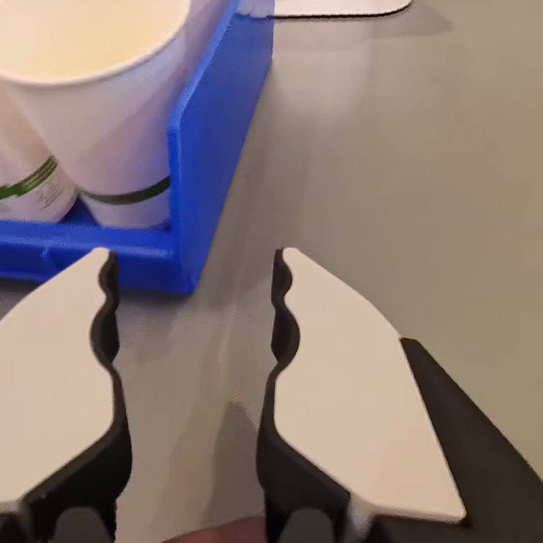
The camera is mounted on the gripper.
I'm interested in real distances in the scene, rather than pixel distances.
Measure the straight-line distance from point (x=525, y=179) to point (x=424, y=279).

9 cm

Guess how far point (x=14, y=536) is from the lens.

5 cm

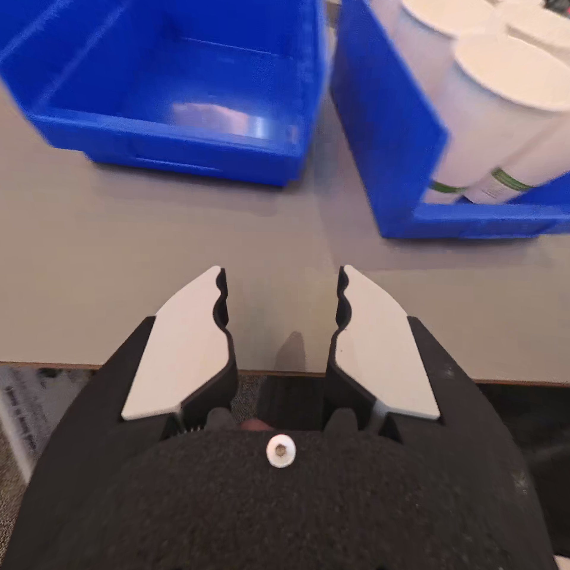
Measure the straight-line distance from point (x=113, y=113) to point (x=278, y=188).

19 cm

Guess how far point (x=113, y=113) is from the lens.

25 cm

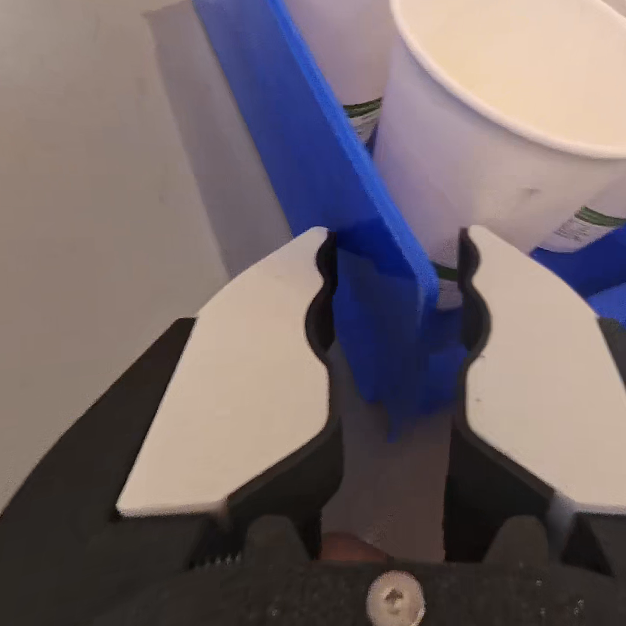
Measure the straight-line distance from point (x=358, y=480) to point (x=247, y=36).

16 cm

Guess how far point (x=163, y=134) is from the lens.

23 cm

